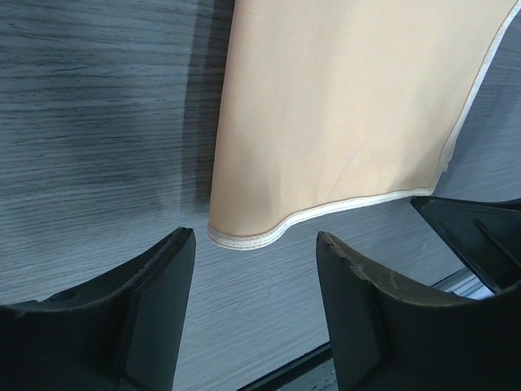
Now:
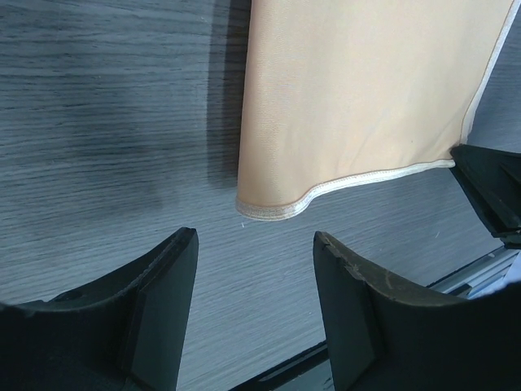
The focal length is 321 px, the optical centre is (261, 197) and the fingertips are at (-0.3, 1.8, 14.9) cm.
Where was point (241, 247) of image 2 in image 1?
[227, 266]
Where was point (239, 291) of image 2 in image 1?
[225, 308]
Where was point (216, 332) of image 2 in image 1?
[201, 348]
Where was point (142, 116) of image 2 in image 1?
[125, 146]
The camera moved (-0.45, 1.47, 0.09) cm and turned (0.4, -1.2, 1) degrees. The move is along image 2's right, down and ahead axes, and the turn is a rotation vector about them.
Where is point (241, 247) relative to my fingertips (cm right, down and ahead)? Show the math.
Same point in image 1: (227, 266)
Lens distortion: small
Without the rotation = (227, 266) rotated by (-0.4, 1.2, -1) degrees = (235, 269)
Shift in y = 269 − 247 = 22 px
Pixels from centre = 269 − 197 = 72 px
Depth = (focal length × move down − pixels from centre × move ahead) ÷ shift = (321 × 1.47 − 72 × 0.09) ÷ 22 = (471.87 − 6.48) ÷ 22 = 465.39 ÷ 22 = 21.2 cm
Right of the camera = (x − centre x) × depth ÷ focal length = (241 − 261) × 21.2 ÷ 321 = -1.3 cm
Down from the camera = (y − centre y) × depth ÷ focal length = (247 − 197) × 21.2 ÷ 321 = 3.3 cm
Offset = (right, down, depth) − fingertips = (-1.3, 3.3, 21.2) − (-0.3, 1.8, 14.9) = (-1.0, 1.5, 6.3) cm
If I closed now, would that point be between the fingertips? no
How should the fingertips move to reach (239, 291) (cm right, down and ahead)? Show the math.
Same point in image 1: (225, 308)
Lens distortion: small
Without the rotation = (225, 308) rotated by (-0.4, 1.2, -1) degrees = (234, 311)
Shift in y = 311 − 291 = 20 px
Pixels from centre = 311 − 197 = 114 px
Depth = (focal length × move down − pixels from centre × move ahead) ÷ shift = (321 × 1.47 − 114 × 0.09) ÷ 20 = (471.87 − 10.26) ÷ 20 = 461.61 ÷ 20 = 23.1 cm
Right of the camera = (x − centre x) × depth ÷ focal length = (239 − 261) × 23.1 ÷ 321 = -1.6 cm
Down from the camera = (y − centre y) × depth ÷ focal length = (291 − 197) × 23.1 ÷ 321 = 6.8 cm
Offset = (right, down, depth) − fingertips = (-1.6, 6.8, 23.1) − (-0.3, 1.8, 14.9) = (-1.3, 5.0, 8.2) cm
If I closed now, would that point be between the fingertips? no
